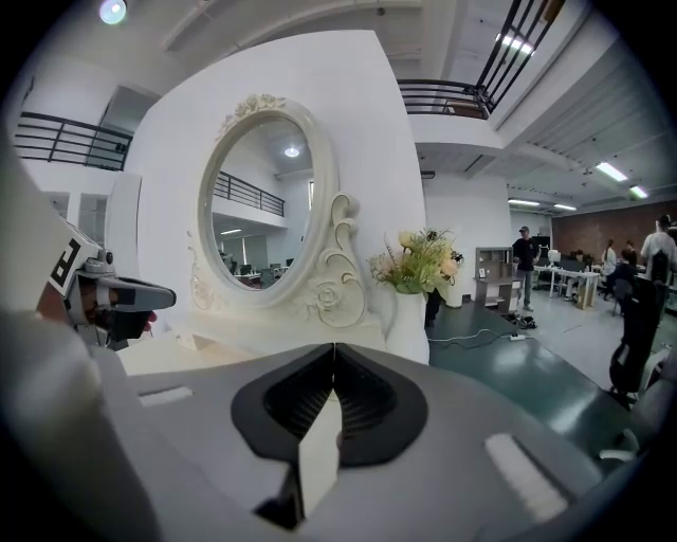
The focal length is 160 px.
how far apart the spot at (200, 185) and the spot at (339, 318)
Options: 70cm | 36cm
70cm
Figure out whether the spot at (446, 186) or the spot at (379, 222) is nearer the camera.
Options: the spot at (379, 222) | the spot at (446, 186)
the spot at (379, 222)
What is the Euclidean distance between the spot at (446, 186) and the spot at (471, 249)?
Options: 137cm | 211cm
137cm
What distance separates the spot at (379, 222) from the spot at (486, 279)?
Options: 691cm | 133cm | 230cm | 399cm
399cm
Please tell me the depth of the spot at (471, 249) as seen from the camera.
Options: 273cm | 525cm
273cm
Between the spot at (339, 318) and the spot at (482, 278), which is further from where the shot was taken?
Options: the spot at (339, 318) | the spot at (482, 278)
the spot at (482, 278)
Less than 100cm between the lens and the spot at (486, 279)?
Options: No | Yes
No
